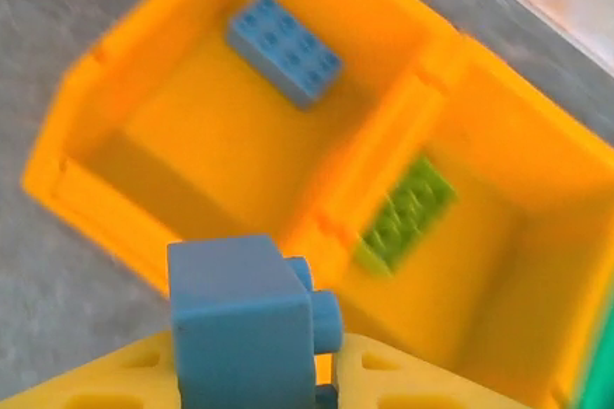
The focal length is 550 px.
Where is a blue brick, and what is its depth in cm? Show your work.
Location: (244, 362)
Edge pixels: (175, 372), (313, 364)
Span in the image = √((313 − 175)² + (372 − 364)²) = 138 px
Real span ≈ 1.8 cm
Distance from the camera = focal length × real span / span in the image = 550 × 1.8 / 138 = 7.2 cm
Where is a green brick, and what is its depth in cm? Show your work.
Location: (404, 215)
Edge pixels: (369, 269), (438, 172)
Span in the image = √((438 − 369)² + (269 − 172)²) = 119 px
Real span ≈ 6.7 cm
Distance from the camera = focal length × real span / span in the image = 550 × 6.7 / 119 = 31.0 cm
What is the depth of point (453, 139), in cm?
31.6
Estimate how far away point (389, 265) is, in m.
0.28
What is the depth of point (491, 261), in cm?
31.9
